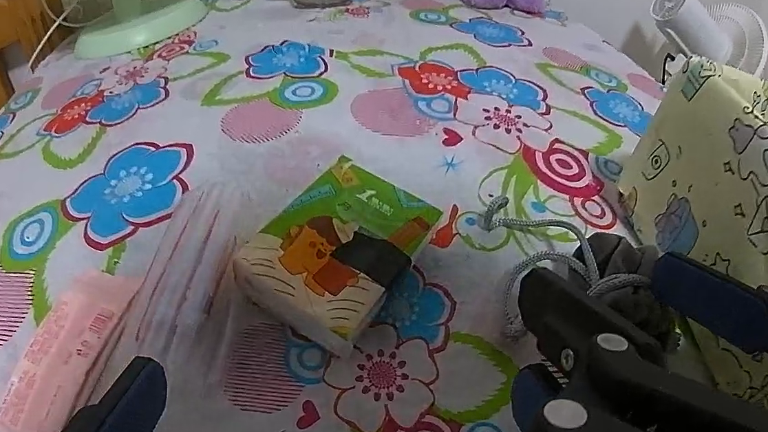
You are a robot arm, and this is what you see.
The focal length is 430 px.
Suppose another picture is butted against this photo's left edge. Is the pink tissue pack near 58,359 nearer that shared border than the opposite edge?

yes

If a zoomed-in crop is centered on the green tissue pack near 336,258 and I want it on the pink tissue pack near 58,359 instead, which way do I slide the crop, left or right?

left

